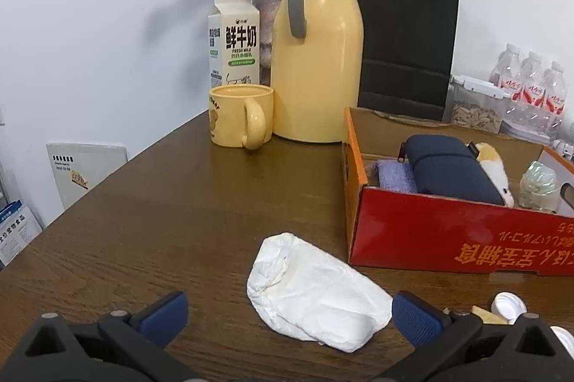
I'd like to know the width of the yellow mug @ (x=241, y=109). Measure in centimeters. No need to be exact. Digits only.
9
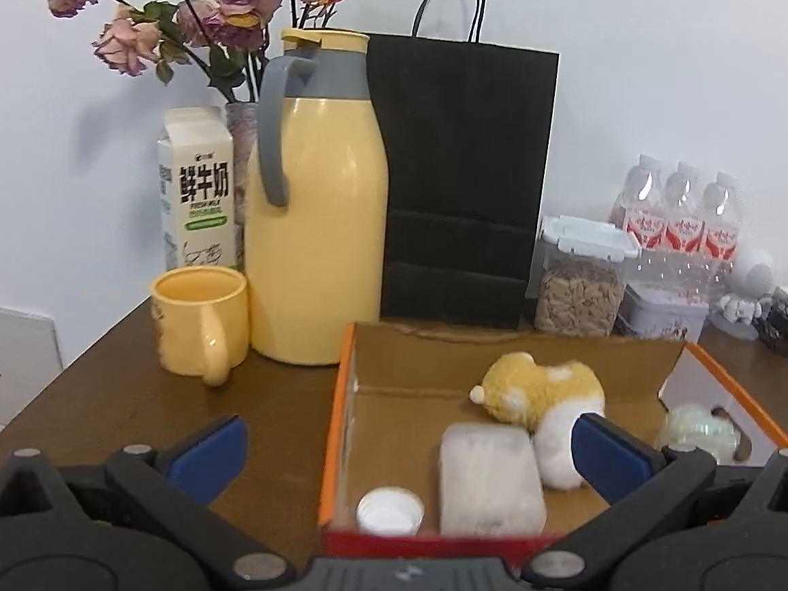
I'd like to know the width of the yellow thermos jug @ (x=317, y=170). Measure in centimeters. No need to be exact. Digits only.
13
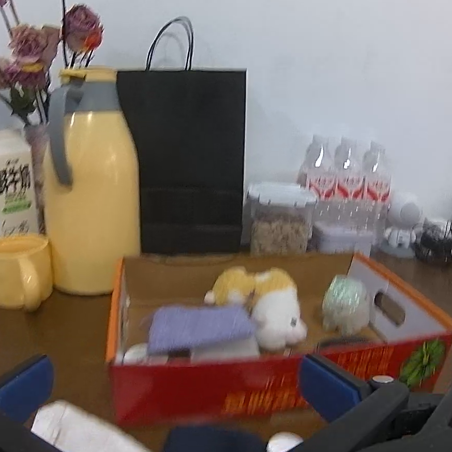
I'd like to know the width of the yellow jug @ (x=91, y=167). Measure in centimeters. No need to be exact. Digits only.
13
